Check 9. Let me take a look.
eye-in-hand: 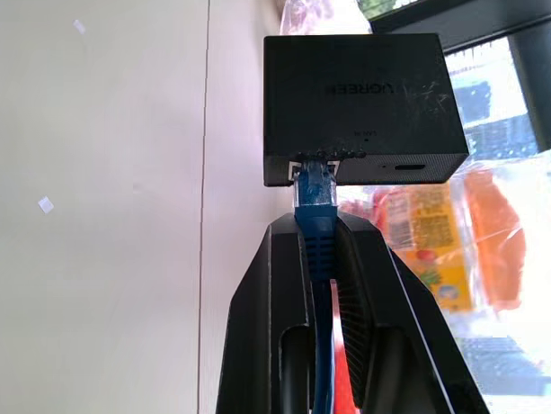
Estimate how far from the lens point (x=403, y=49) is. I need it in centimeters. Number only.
10.3
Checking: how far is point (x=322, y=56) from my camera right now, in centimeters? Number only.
10.2
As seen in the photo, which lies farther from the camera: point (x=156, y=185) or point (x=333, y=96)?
point (x=156, y=185)
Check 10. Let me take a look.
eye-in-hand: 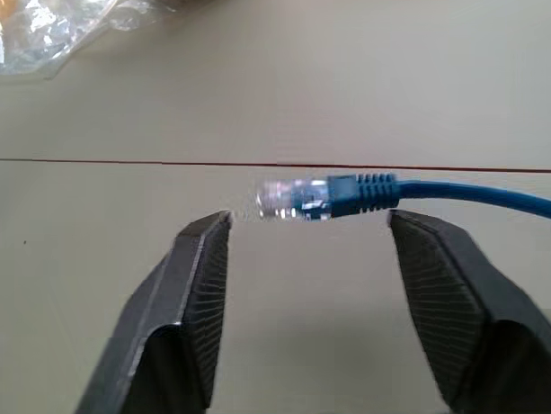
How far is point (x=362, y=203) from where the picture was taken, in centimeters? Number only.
9.6
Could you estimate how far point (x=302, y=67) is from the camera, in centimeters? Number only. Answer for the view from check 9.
10.0
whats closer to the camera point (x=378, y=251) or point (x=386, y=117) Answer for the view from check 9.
point (x=378, y=251)
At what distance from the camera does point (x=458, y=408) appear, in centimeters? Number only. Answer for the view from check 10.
6.9
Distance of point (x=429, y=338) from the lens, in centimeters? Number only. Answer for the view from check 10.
7.7
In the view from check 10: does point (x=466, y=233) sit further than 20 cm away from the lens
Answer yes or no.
No
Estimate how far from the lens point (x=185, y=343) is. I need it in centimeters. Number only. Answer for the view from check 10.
6.1
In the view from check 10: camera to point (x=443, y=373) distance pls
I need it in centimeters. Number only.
7.2
